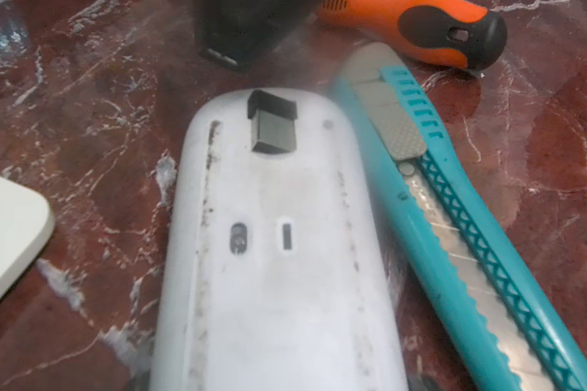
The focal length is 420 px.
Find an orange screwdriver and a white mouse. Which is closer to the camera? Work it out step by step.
Orange screwdriver: pixel (426, 23), depth: about 17.2 cm
White mouse: pixel (277, 335), depth: about 8.6 cm
Depths: 8.6 < 17.2
Closer: white mouse
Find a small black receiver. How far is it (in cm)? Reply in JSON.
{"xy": [274, 123], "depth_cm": 12.2}
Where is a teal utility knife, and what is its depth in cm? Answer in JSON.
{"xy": [491, 300], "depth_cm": 11.1}
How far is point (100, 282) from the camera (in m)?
0.12
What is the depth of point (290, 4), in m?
0.10
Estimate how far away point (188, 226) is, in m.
0.10
